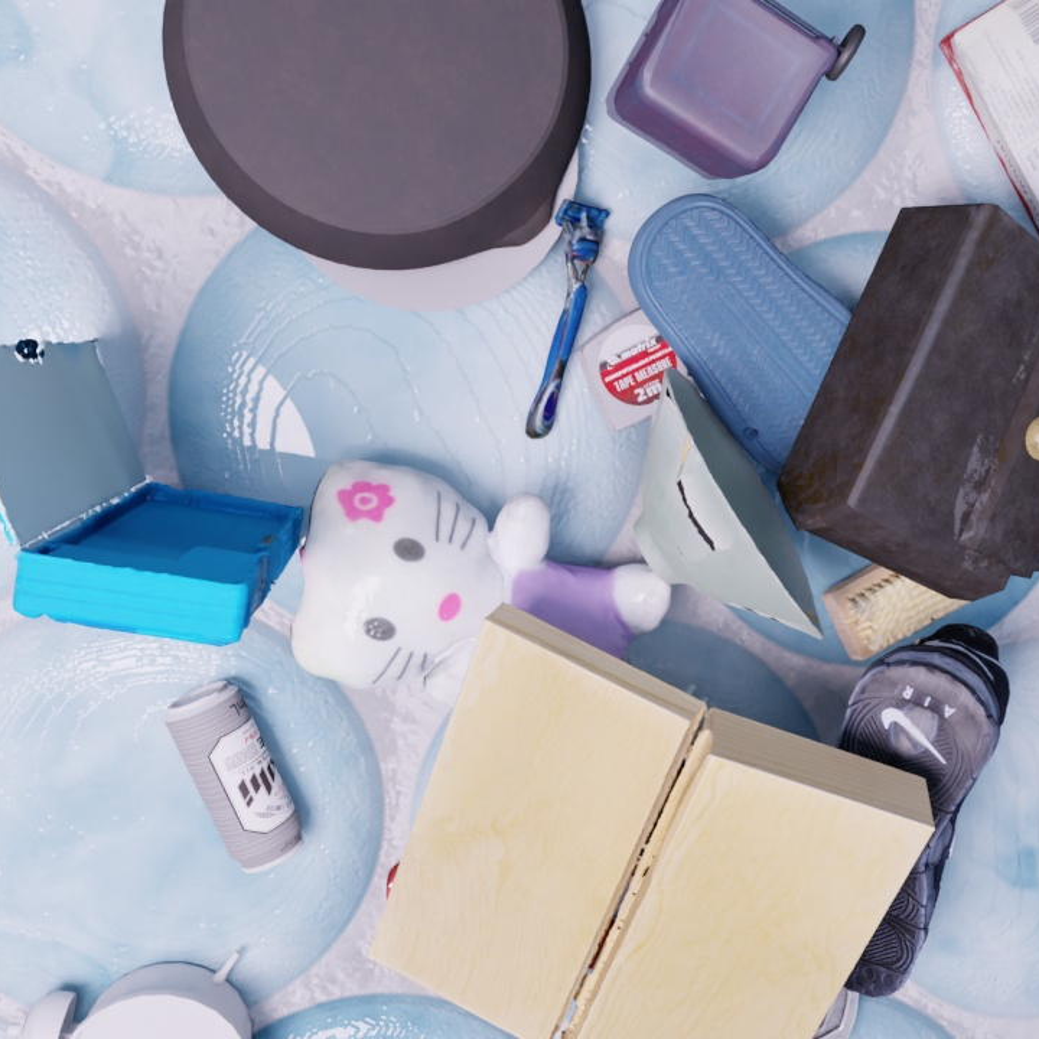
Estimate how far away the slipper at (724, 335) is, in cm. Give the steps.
Opposite edges: (641, 226), (814, 399)
Physical size across the view ≈ 14.4 cm
Apparent size = √((814 - 641)² + (399 - 226)²) = 245 px
Focal length ≈ 1320 px
Distance = focal length × physical size / apparent size = 1320 × 14.4 / 245 = 77.6 cm
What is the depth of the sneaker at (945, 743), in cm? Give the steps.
Opposite edges: (980, 627), (846, 989)
Physical size across the view ≈ 23.8 cm
Apparent size = √((980 - 846)² + (989 - 627)²) = 386 px
Distance = focal length × physical size / apparent size = 1320 × 23.8 / 386 = 81.4 cm
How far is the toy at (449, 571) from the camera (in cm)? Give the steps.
Opposite edges: (304, 540), (663, 619)
Physical size across the view ≈ 21.1 cm
Apparent size = √((663 - 304)² + (619 - 540)²) = 368 px
Distance = focal length × physical size / apparent size = 1320 × 21.1 / 368 = 75.7 cm
